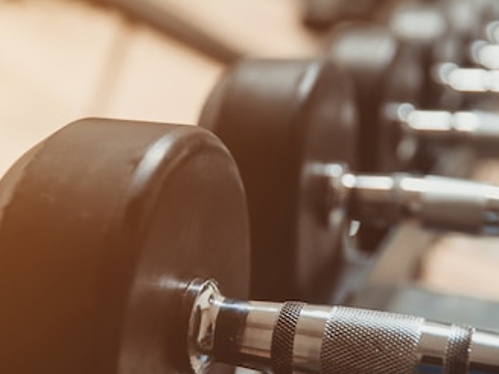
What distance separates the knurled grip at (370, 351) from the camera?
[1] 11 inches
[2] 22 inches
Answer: 2
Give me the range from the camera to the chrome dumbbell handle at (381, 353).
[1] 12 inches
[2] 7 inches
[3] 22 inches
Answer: 3
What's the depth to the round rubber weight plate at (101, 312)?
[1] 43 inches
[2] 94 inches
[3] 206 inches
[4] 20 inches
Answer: 4
